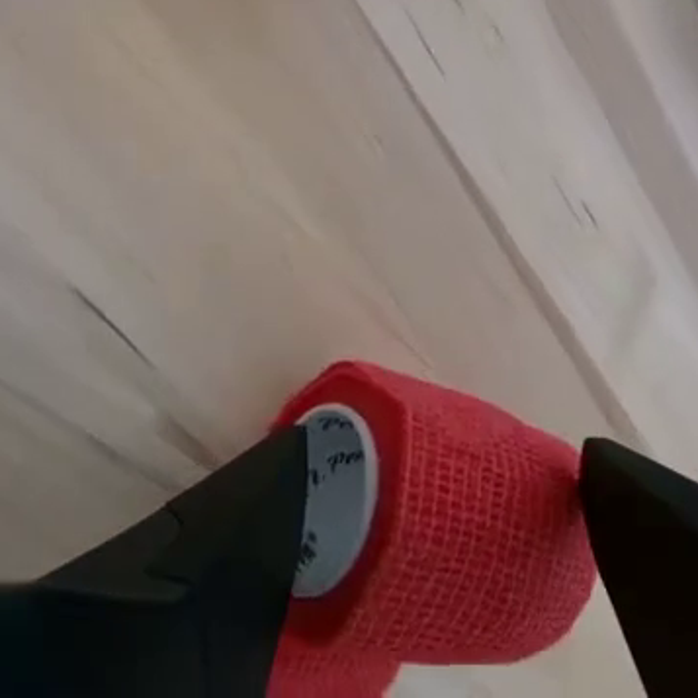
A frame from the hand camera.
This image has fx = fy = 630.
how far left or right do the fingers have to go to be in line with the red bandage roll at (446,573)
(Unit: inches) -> left 0.1
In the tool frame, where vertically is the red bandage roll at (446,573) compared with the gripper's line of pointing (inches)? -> down 0.3
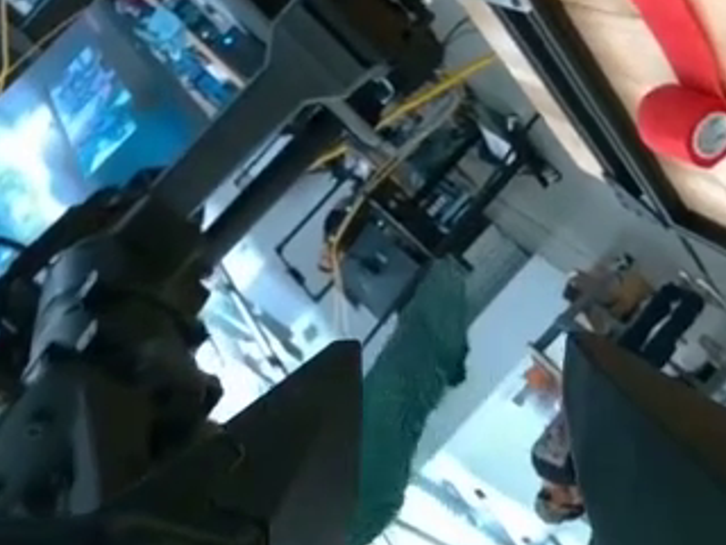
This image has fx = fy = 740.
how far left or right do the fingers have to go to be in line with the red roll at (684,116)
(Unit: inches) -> right 6.7
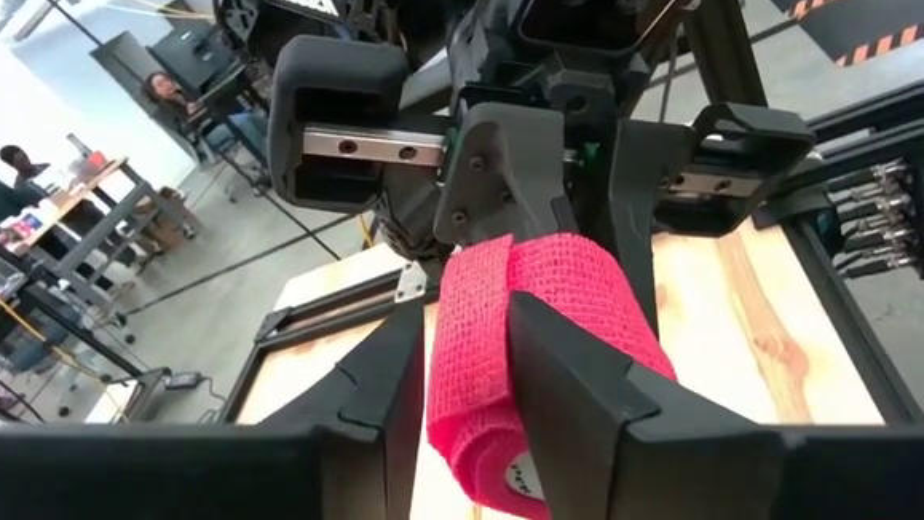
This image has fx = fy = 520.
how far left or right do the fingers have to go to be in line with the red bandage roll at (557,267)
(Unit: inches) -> right 0.9
